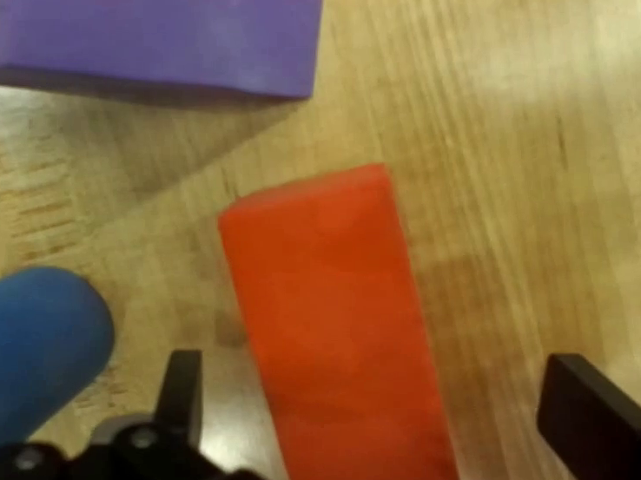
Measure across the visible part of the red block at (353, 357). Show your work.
Actual span ≈ 3.6 cm
Opposite edges: (260, 380), (427, 340)
Apparent span = √((427 - 260)² + (380 - 340)²) = 172 px
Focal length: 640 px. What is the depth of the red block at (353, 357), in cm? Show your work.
Distance = focal length × actual span / apparent span = 640 × 3.6 / 172 = 13.4 cm
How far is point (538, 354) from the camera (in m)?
0.166
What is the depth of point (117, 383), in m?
0.191
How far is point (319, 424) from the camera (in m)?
0.139
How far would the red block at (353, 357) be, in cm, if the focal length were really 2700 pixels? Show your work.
Distance = focal length × actual span / apparent span = 2700 × 3.6 / 172 = 56.5 cm
